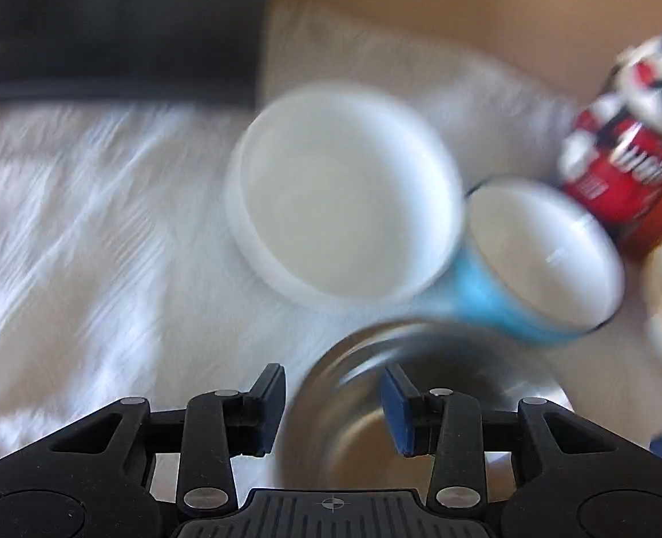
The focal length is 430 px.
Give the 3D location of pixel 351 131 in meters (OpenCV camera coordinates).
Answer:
(0.014, -0.094, 0.281)

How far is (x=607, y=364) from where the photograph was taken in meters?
0.300

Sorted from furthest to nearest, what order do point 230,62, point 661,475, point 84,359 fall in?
point 230,62 → point 84,359 → point 661,475

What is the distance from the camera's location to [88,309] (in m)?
0.233

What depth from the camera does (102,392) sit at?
21.4 cm

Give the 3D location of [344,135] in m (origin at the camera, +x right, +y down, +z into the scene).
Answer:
(0.009, -0.091, 0.282)

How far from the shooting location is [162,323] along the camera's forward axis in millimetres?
239

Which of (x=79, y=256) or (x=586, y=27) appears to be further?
(x=586, y=27)

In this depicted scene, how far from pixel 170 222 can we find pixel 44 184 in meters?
0.113

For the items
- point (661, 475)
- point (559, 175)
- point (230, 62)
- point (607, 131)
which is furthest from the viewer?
point (559, 175)

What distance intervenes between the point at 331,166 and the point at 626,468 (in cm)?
26.4

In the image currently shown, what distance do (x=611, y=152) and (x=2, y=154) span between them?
1.707 ft

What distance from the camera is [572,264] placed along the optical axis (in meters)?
0.300

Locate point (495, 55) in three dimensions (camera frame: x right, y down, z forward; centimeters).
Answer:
(16.9, -22.0, 37.6)

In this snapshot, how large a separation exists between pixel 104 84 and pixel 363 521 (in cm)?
32.9

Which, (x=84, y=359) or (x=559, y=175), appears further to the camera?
(x=559, y=175)

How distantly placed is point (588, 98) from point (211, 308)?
44.6 cm

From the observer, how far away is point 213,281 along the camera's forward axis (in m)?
0.265

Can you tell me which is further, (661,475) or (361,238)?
(361,238)

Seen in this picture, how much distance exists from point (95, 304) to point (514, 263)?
31.4 cm

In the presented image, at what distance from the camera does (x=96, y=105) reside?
0.944 ft

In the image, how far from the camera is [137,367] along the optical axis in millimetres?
224

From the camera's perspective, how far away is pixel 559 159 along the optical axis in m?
0.399
